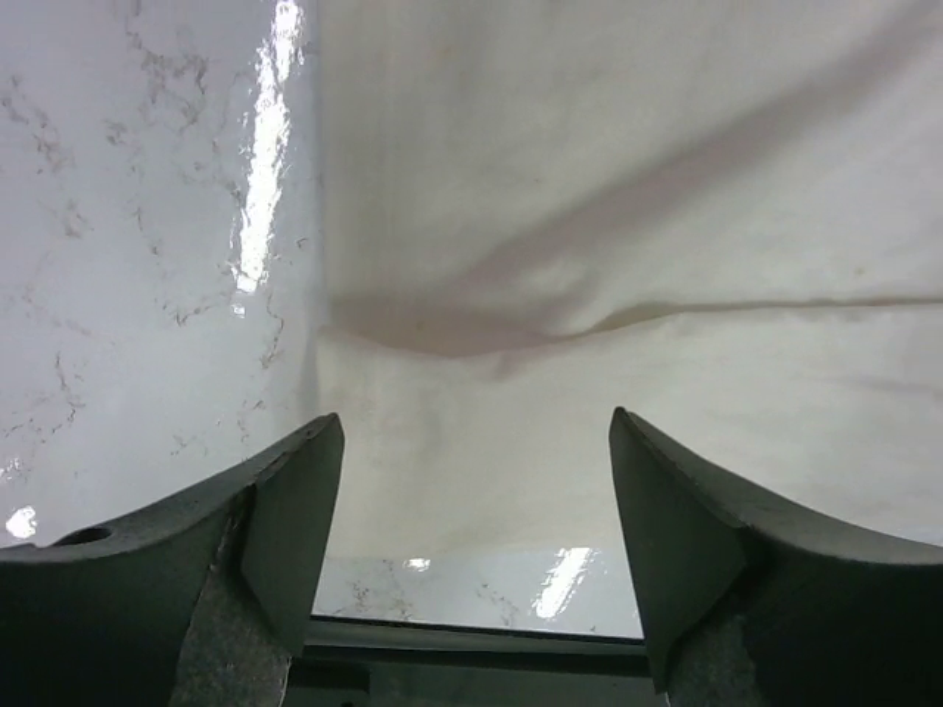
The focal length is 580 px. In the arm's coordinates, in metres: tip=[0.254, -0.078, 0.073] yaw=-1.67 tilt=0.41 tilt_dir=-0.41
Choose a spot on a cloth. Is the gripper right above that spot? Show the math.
Cloth: pixel (663, 209)
Going straight down, the gripper lands at: (451, 323)
Gap right in the image ~ 0.073 m
Gap up in the image ~ 0.038 m
Image right, in the arm's axes = (cos(yaw), sin(yaw)) = (cos(-1.67), sin(-1.67)) = (-0.099, -0.995)
Image up, in the arm's axes = (-sin(yaw), cos(yaw)) = (0.995, -0.099)
Move = gap right * image right + gap up * image up = 0.073 * (-0.099, -0.995) + 0.038 * (0.995, -0.099) = (0.031, -0.076) m
New position = tip + move = (0.254, -0.078) + (0.031, -0.076) = (0.285, -0.154) m
Distance to move = sqrt(0.031**2 + (-0.076)**2) = 0.082 m
Lined up (within 0.02 m)? 0.082 >= 0.02, so no
